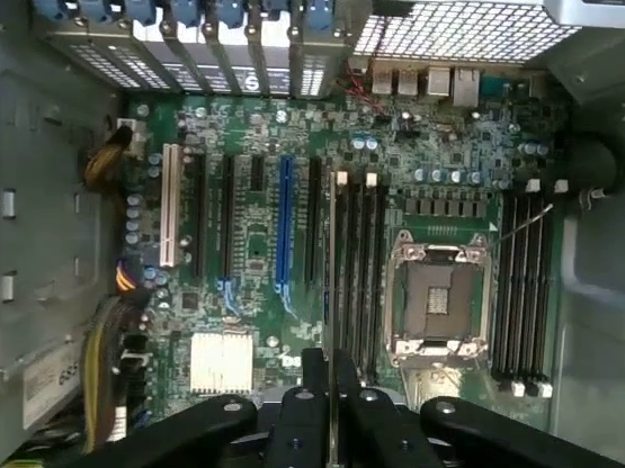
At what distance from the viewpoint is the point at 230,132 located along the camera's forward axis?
317 mm

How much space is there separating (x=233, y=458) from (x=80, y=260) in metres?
0.21

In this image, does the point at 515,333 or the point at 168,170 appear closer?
the point at 168,170

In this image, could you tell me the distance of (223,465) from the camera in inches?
3.73

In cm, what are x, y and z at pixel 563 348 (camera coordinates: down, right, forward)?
(8.4, 18.4, 33.2)

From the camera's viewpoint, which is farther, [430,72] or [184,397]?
[184,397]

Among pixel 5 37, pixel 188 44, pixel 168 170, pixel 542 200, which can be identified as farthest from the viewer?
pixel 542 200

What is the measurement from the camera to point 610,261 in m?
0.29

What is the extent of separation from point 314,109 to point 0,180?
203 millimetres

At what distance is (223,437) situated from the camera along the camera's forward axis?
0.09 metres

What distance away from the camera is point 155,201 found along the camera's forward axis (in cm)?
31.5

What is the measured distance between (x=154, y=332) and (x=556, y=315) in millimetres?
299

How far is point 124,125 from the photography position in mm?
289

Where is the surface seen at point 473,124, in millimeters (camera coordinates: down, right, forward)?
(-80, 117, 326)

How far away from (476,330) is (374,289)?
0.08 meters

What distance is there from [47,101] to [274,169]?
5.89 inches

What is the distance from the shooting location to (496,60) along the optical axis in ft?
0.92

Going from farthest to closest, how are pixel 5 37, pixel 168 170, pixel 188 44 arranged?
1. pixel 168 170
2. pixel 188 44
3. pixel 5 37

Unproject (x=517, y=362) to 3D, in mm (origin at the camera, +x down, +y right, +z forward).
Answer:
(96, 153, 338)

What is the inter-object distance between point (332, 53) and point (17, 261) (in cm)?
18.2

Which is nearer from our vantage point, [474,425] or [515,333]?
[474,425]

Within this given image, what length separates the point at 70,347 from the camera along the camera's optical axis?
25.9 cm

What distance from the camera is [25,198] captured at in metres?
0.20
